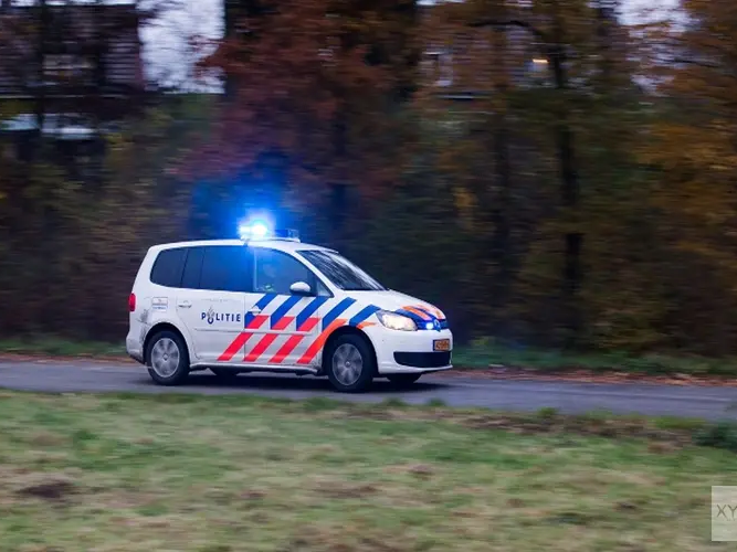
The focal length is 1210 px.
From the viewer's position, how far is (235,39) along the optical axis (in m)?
21.3

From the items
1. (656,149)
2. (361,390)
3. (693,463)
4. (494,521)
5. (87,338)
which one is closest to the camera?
(494,521)

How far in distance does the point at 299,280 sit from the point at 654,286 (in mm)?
7800

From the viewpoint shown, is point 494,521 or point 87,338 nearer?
point 494,521

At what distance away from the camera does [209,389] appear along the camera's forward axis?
49.5 feet

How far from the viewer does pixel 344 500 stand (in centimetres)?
771

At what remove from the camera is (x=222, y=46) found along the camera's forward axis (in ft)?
69.6

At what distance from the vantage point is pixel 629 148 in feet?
65.0

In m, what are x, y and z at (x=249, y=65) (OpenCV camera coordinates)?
(-2.04, -3.61, 20.74)

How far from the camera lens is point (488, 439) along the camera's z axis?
991cm

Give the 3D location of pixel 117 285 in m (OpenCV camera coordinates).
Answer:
(-4.76, 0.18, 22.98)

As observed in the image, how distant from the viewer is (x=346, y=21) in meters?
20.8

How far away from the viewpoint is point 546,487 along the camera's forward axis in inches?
315

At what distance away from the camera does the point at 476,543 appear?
6.73 metres

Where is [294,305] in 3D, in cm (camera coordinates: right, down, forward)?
(-90, 36, 1477)

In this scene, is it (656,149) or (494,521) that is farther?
(656,149)

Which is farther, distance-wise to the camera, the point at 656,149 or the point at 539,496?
the point at 656,149

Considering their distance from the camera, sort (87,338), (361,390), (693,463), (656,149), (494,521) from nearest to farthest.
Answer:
(494,521)
(693,463)
(361,390)
(656,149)
(87,338)

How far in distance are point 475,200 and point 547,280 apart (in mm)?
1914

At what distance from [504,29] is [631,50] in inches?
80.3

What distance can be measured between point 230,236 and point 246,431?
12510mm

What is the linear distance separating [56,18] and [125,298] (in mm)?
5831

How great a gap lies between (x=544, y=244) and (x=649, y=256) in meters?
1.83
